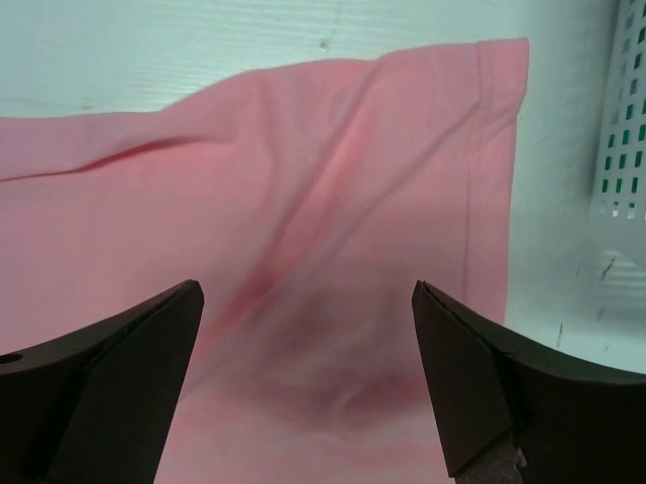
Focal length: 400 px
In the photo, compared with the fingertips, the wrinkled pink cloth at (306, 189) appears higher.
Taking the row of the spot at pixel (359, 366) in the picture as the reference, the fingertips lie above it.
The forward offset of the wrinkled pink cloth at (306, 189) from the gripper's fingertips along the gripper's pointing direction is 70 mm.
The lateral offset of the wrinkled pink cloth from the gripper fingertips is 3 mm to the left.
